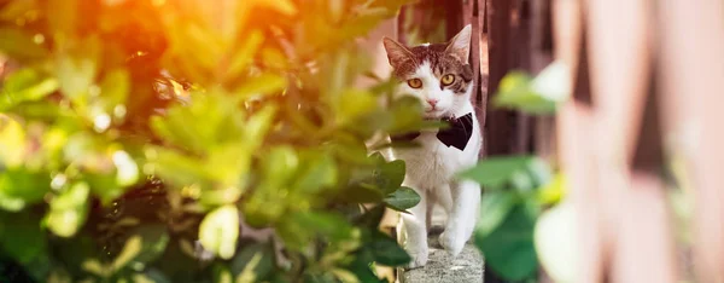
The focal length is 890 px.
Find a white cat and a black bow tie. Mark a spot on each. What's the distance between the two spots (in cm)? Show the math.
White cat: pixel (439, 146), depth ≈ 109.8 cm
Black bow tie: pixel (449, 133), depth ≈ 105.2 cm
Offset across the image ≈ 1.8 cm
Depth offset = 109.8 - 105.2 = 4.6 cm
Distance = sqrt(offset across the image^2 + depth offset^2) = sqrt(1.8^2 + 4.6^2) = 4.9 cm
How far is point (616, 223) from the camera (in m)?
0.558
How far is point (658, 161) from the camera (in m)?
0.551
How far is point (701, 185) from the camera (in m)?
0.544
